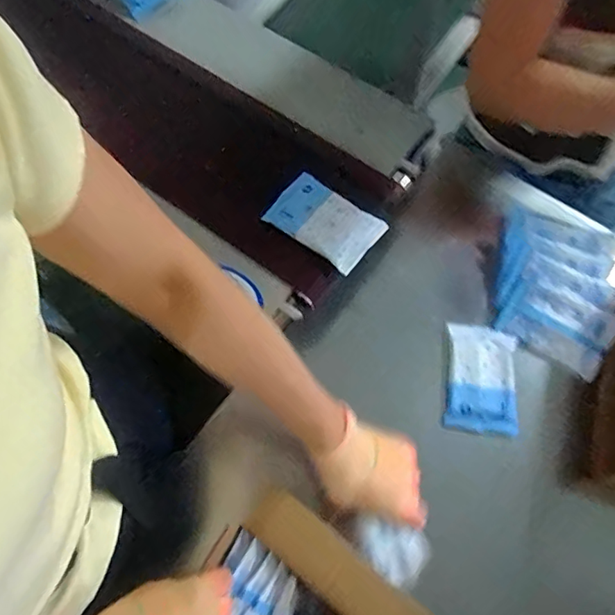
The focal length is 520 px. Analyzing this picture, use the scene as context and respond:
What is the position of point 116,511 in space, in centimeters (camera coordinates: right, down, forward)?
(-14.8, 15.8, 40.6)

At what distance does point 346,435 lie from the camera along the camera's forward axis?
48.4 centimetres

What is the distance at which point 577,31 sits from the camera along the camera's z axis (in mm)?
639

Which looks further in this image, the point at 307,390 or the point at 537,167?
the point at 537,167

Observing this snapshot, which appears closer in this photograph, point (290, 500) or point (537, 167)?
point (290, 500)

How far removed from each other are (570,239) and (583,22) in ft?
0.849

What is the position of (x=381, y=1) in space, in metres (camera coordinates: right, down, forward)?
(0.161, -0.667, 1.143)

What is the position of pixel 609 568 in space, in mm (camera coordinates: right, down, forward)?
(379, 328, 657)

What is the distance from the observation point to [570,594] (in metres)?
0.675

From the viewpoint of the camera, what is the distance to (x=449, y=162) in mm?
852

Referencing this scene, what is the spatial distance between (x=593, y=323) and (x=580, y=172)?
289 millimetres

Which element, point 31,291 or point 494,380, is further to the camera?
point 494,380

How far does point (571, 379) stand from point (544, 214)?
0.232 metres

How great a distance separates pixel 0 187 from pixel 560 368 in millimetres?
642

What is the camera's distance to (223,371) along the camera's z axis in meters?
0.438

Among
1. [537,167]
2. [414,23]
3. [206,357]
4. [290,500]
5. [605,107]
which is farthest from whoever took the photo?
[414,23]

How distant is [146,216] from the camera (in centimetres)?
36.2

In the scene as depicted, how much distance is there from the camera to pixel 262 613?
1.526 ft

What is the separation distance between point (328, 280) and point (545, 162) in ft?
1.532

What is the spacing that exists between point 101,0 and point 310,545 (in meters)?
0.804

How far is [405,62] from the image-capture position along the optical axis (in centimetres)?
126.5

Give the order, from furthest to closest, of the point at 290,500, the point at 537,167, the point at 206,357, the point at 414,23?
the point at 414,23 → the point at 537,167 → the point at 290,500 → the point at 206,357

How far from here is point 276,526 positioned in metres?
0.477
